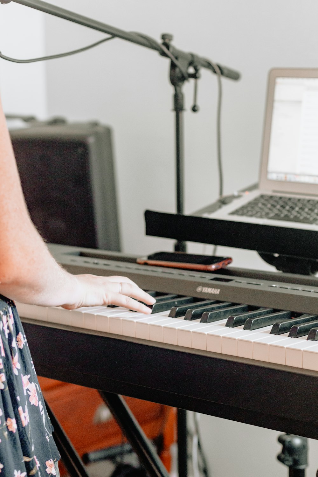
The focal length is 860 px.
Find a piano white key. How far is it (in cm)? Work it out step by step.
Position in the image: (234, 338)
Edges: (221, 349), (271, 326)
Size in pixels = √((271 - 221)² + (349 - 326)²) = 55 px
Real size ≈ 7.2 cm
Distance from the camera = focal length · real size / size in pixels = 860 · 7.2 / 55 = 112.6 cm
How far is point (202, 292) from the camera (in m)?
1.297
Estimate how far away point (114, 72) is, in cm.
208.0
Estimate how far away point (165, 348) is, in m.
1.183
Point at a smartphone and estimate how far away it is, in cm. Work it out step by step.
Position in the image: (185, 260)
Edges: (138, 258), (230, 262)
Size in pixels = √((230 - 138)² + (262 - 258)²) = 92 px
Real size ≈ 15.1 cm
Distance from the camera = focal length · real size / size in pixels = 860 · 15.1 / 92 = 141.2 cm
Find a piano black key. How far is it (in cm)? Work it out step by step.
Position in the image: (186, 307)
Edges: (169, 314), (215, 300)
Size in pixels = √((215 - 169)² + (314 - 300)²) = 48 px
Real size ≈ 7.1 cm
Distance from the camera = focal length · real size / size in pixels = 860 · 7.1 / 48 = 127.2 cm
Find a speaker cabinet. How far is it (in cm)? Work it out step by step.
Position in the image: (69, 183)
Edges: (44, 123), (97, 247)
Size in pixels = √((97 - 44)² + (247 - 123)²) = 135 px
Real size ≈ 31.0 cm
Distance from the camera = focal length · real size / size in pixels = 860 · 31.0 / 135 = 197.5 cm
